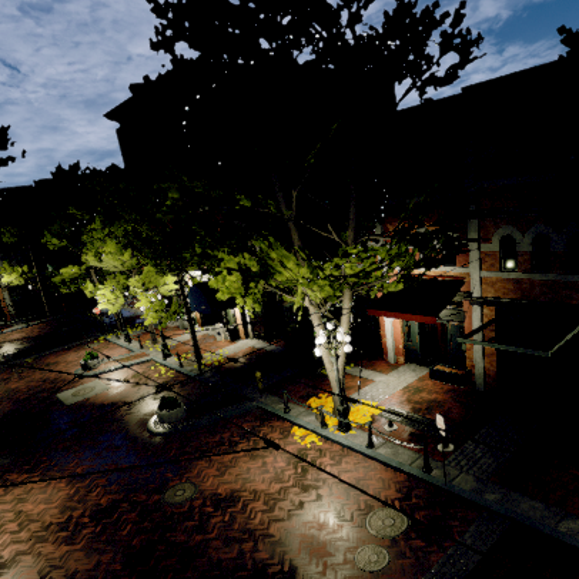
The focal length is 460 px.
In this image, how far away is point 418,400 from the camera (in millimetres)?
15619

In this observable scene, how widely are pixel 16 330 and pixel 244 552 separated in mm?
36242

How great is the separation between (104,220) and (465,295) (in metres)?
20.0

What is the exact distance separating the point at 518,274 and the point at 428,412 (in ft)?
17.1

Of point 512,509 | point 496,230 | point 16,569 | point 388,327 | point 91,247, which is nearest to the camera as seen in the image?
point 512,509

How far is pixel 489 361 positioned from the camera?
1520 centimetres

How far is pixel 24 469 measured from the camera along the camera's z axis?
15.7 meters

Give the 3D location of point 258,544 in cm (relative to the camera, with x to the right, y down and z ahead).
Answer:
(-70, 604, 1037)

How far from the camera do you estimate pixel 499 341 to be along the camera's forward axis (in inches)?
587

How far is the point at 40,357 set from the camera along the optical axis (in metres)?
29.7

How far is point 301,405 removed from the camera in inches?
658

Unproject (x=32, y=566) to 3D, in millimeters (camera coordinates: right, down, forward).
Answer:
(-6289, 6831, 10954)

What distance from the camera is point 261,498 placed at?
39.4ft

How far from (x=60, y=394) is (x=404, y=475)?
17.7 m

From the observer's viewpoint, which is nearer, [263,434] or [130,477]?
[130,477]

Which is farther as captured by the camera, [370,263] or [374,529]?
[370,263]

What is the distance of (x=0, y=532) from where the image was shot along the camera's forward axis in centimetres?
1251

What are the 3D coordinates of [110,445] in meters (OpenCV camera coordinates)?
(-6.43, 5.70, 16.41)

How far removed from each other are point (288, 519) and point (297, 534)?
0.58 meters

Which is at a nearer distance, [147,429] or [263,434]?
[263,434]

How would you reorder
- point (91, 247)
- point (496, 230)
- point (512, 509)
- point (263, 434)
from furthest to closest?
point (91, 247), point (263, 434), point (496, 230), point (512, 509)

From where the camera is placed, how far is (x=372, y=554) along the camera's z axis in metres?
9.47

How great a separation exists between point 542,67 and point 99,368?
2352 cm
